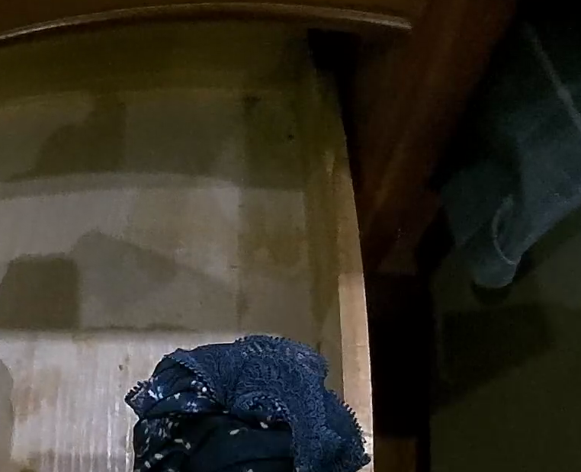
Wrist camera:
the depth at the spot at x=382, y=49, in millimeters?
167 mm

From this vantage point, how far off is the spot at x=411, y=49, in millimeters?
149 mm

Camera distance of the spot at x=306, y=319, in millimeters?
234 mm

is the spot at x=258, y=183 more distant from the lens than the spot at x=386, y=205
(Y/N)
Y

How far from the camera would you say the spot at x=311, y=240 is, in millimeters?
246 mm

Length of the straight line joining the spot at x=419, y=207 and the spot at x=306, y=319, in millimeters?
81 mm

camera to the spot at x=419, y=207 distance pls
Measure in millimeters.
229 mm

